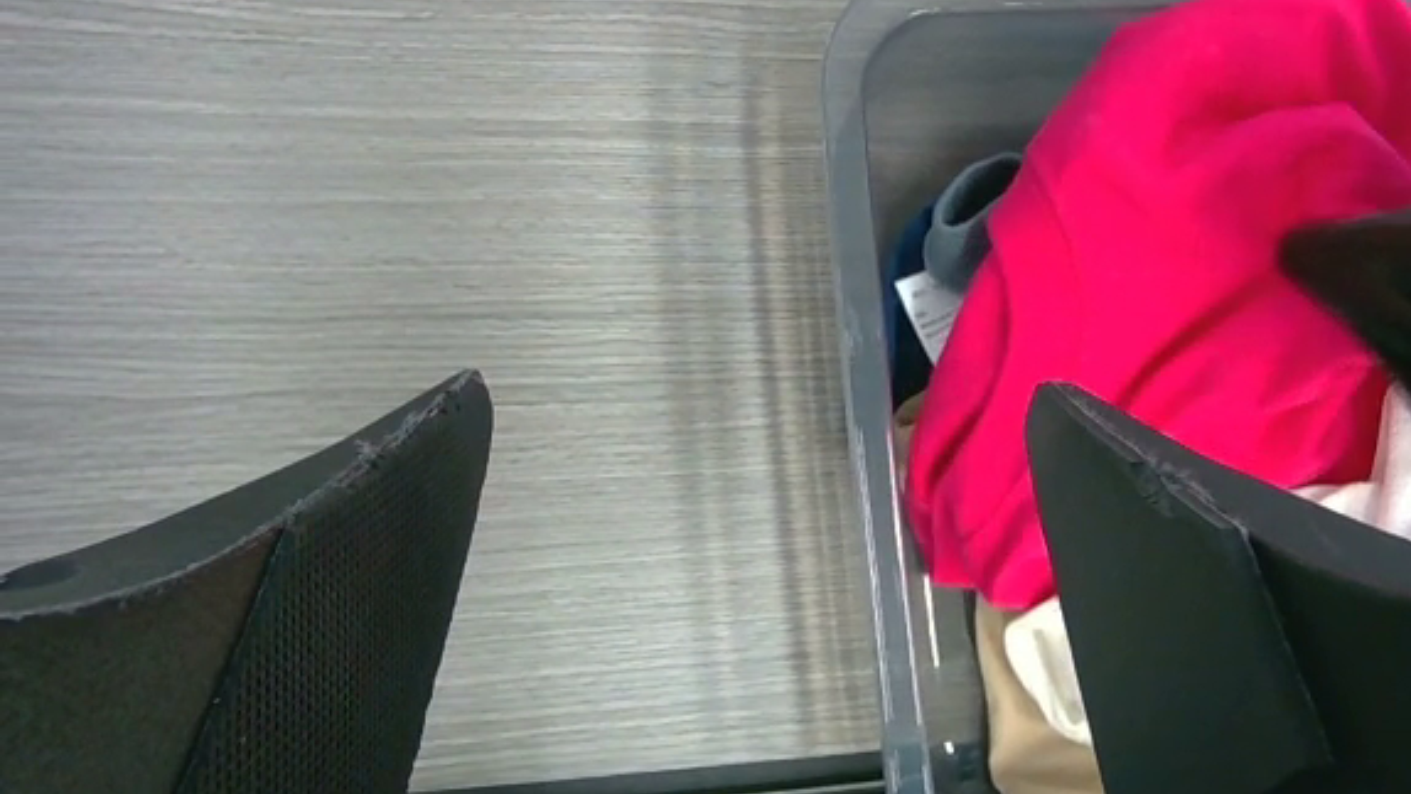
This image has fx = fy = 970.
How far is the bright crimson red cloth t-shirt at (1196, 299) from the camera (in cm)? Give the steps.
Real size ≈ 12.3 cm
Edges: (1002, 200), (1382, 395)
Size in pixels = √((1382 - 1002)² + (395 - 200)²) = 427 px
Distance from the camera = focal length · real size / size in pixels = 970 · 12.3 / 427 = 27.9 cm
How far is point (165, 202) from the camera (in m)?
0.32
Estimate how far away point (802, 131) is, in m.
0.36
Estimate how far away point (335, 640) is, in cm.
9.6
